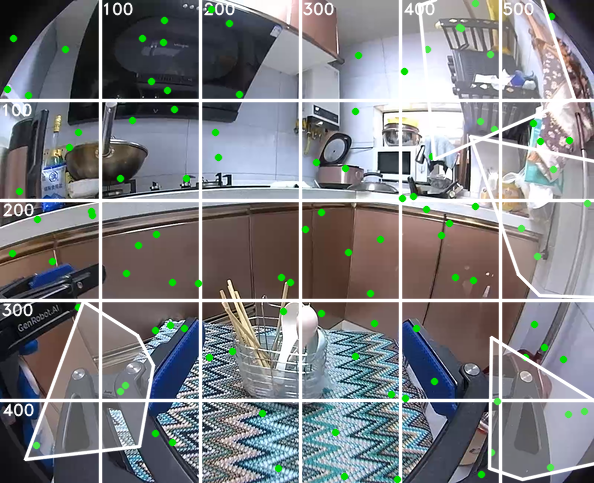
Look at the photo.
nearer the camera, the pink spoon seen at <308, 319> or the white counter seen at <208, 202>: the pink spoon
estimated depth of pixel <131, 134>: 28.5 inches
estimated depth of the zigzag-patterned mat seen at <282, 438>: 10.2 inches
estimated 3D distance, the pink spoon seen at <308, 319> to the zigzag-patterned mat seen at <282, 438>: 7.7 inches
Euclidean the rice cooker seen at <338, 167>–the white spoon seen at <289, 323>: 51.1 inches
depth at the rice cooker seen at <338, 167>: 55.9 inches
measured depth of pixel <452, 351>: 32.9 inches
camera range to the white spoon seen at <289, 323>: 13.4 inches
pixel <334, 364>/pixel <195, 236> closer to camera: pixel <334, 364>
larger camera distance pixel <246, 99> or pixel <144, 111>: pixel <246, 99>
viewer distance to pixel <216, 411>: 11.6 inches
